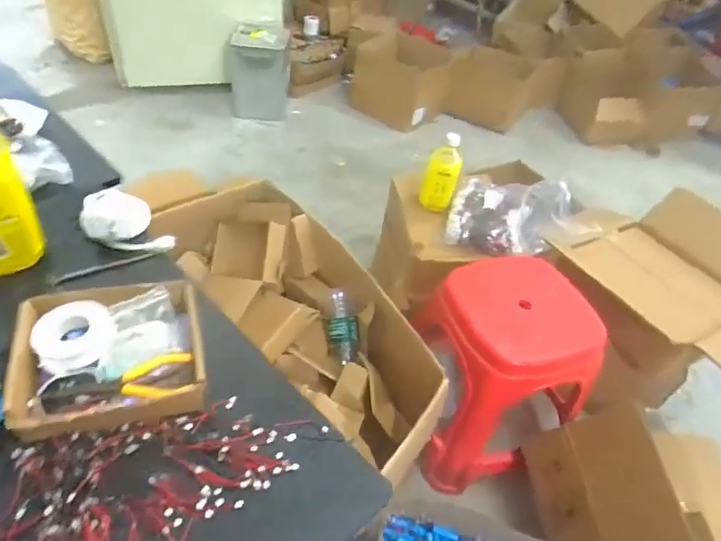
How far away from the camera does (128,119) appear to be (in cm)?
210.1

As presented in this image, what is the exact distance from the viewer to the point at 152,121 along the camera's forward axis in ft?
6.942

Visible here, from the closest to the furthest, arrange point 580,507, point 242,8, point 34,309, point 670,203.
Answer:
point 34,309
point 580,507
point 670,203
point 242,8

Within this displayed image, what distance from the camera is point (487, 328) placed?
40.50 inches

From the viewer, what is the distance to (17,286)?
57.3 cm

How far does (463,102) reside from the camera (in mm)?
2216

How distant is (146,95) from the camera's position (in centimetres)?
217.0

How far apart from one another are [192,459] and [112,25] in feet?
6.984

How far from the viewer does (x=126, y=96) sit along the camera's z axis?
2.157 meters

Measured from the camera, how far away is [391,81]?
7.318 ft

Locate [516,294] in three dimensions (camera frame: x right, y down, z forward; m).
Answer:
(0.303, 0.047, 1.034)

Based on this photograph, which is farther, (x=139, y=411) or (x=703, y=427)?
(x=703, y=427)

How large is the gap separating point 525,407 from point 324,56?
5.434 ft

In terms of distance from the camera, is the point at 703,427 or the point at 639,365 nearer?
the point at 639,365

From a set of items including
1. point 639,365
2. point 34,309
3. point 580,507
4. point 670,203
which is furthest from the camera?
point 670,203

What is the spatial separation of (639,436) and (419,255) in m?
0.555

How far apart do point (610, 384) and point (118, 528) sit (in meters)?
1.056

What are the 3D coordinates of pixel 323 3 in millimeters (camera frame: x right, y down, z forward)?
(-172, -1214, 2326)

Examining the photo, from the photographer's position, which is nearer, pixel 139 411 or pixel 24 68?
pixel 139 411

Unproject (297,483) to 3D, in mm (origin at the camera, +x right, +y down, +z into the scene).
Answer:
(-58, 193, 462)

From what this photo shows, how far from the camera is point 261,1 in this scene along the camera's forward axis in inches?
76.19

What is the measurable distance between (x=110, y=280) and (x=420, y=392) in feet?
2.019

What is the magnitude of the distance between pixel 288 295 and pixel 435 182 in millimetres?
435
